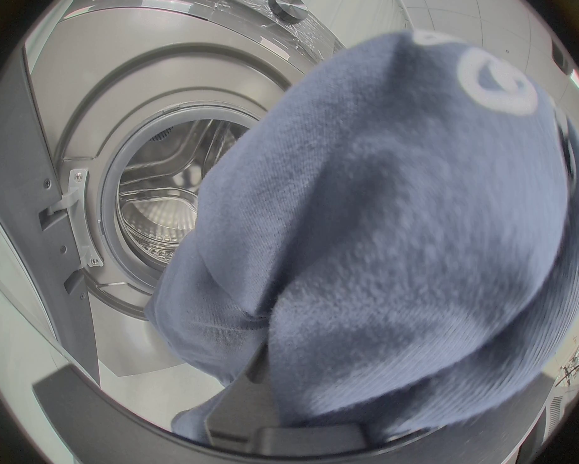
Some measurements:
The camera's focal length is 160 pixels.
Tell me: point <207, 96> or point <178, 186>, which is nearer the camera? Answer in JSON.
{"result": "point <207, 96>"}
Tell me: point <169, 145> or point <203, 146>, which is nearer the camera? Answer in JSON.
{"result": "point <169, 145>"}
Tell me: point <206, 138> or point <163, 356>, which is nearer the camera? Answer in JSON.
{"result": "point <163, 356>"}
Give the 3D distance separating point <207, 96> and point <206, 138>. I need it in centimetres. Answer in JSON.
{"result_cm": 29.4}
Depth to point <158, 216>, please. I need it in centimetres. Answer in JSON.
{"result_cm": 40.3}
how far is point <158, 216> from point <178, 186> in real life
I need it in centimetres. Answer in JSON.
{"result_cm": 10.7}
